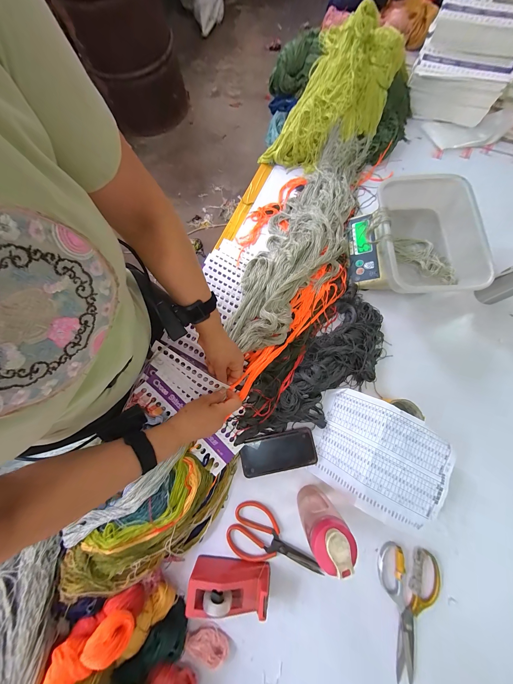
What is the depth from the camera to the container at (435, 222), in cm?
53.6
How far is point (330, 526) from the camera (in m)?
0.388
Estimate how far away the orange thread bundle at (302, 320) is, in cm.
55.2
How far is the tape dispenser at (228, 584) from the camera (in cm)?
44.4
